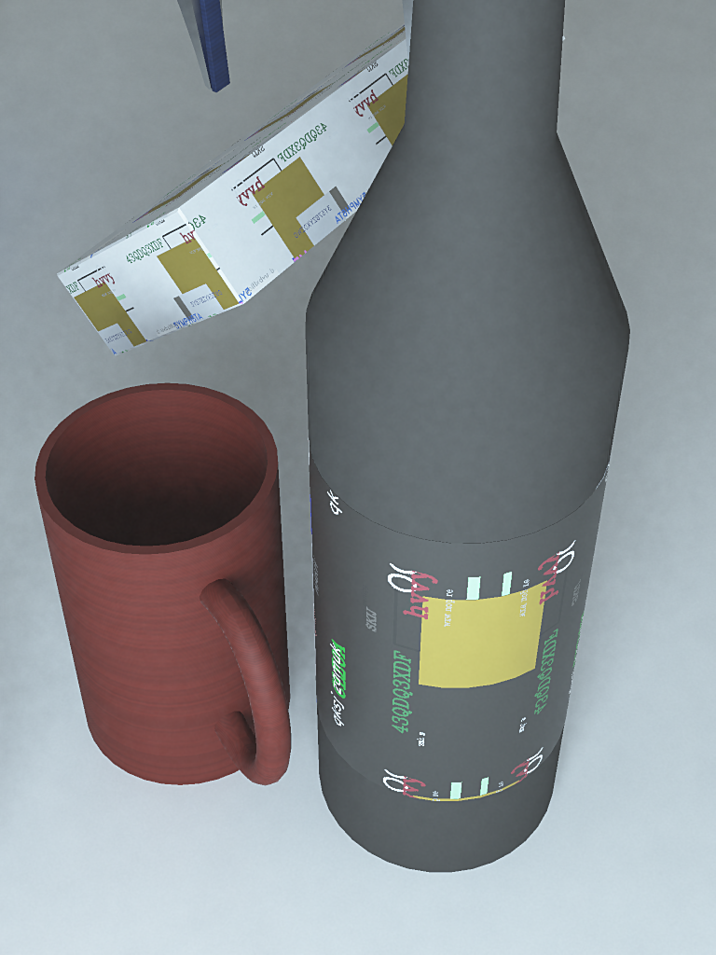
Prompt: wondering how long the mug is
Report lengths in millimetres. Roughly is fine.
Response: About 129 mm

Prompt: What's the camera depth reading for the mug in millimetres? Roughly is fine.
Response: About 411 mm

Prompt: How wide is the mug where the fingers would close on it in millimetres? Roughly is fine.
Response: About 66 mm

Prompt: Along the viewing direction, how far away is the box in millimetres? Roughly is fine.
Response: About 476 mm

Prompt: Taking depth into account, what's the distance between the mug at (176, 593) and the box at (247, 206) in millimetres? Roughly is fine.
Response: About 136 mm

